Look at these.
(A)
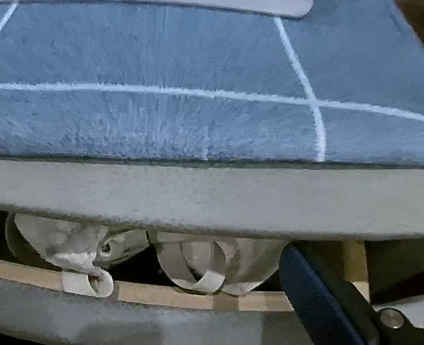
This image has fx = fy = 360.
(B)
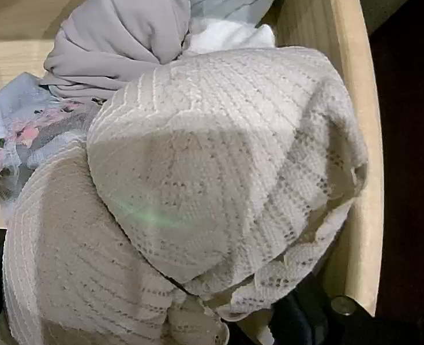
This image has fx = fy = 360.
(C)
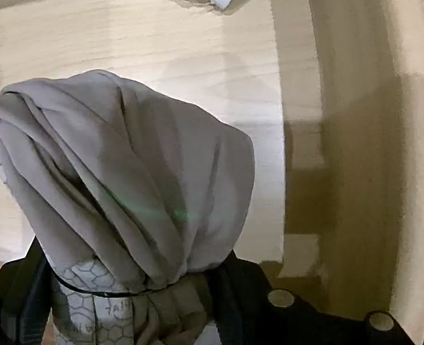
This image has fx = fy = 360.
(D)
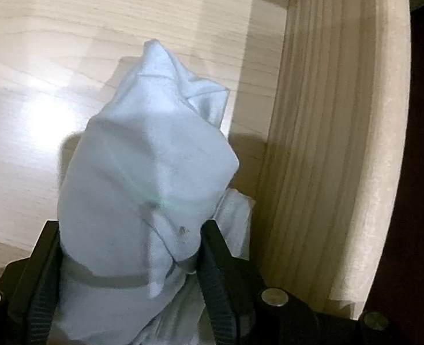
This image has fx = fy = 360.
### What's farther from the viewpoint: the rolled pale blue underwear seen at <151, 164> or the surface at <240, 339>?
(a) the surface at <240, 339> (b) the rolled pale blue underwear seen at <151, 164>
(b) the rolled pale blue underwear seen at <151, 164>

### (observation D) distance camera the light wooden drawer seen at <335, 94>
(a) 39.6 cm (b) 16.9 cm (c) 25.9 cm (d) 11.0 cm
(d) 11.0 cm

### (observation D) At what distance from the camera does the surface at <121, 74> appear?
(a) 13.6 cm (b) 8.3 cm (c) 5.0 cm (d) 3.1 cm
(a) 13.6 cm

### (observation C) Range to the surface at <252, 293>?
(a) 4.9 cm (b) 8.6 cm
(b) 8.6 cm

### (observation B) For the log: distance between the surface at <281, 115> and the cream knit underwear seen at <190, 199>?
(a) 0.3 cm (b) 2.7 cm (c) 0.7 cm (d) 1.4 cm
(b) 2.7 cm

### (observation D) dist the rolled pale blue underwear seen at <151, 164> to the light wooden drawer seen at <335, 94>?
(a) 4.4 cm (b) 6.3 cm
(b) 6.3 cm

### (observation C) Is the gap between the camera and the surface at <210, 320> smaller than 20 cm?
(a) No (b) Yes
(b) Yes

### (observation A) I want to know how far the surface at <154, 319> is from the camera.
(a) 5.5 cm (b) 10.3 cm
(b) 10.3 cm

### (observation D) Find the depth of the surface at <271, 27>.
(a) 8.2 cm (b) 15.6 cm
(b) 15.6 cm

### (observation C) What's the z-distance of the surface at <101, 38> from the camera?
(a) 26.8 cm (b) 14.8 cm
(b) 14.8 cm

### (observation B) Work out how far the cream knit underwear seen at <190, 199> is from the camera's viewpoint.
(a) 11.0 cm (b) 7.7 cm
(b) 7.7 cm

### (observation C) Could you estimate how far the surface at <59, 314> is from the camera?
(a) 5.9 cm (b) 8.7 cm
(b) 8.7 cm

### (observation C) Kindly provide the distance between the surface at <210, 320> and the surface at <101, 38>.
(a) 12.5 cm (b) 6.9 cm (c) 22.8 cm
(a) 12.5 cm

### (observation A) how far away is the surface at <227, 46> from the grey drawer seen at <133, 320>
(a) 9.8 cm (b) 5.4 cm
(a) 9.8 cm

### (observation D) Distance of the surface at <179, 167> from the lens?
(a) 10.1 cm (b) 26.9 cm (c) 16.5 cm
(a) 10.1 cm

